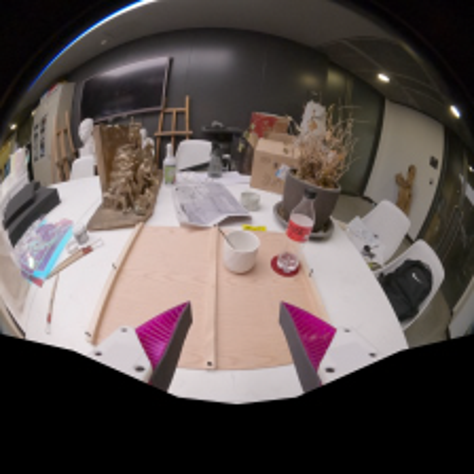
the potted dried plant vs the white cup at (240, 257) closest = The white cup
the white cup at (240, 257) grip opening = 7.7 cm
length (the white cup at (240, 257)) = 11.1 cm
